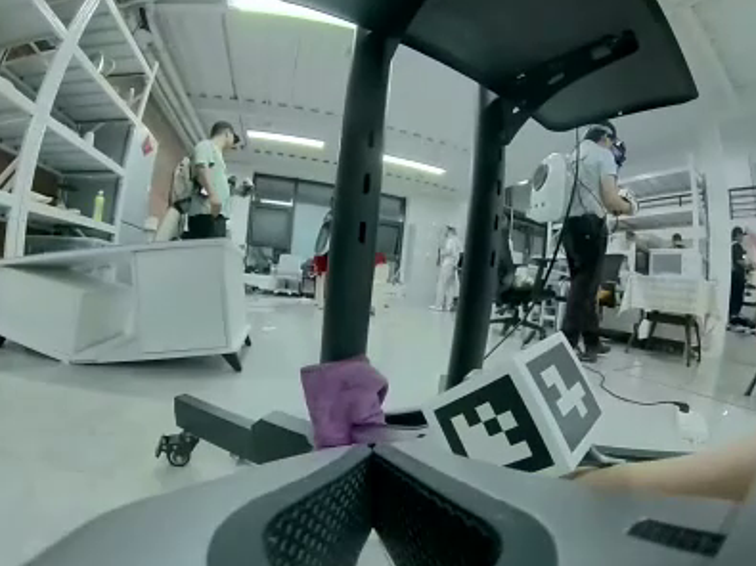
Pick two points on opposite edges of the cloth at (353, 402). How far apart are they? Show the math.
Actual size ~ 7.6 cm
Edge pixels: (307, 410), (384, 397)
Size in pixels = sqrt((384 - 307)**2 + (410 - 397)**2) = 78 px
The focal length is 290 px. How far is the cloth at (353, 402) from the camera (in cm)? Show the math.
Distance from the camera = focal length * actual size / size in pixels = 290 * 7.6 / 78 = 28.3 cm
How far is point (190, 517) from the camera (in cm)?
5.7
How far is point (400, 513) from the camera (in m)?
0.086
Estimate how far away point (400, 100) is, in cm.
339.7
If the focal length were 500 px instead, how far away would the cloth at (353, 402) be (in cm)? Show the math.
Distance from the camera = focal length * actual size / size in pixels = 500 * 7.6 / 78 = 48.7 cm
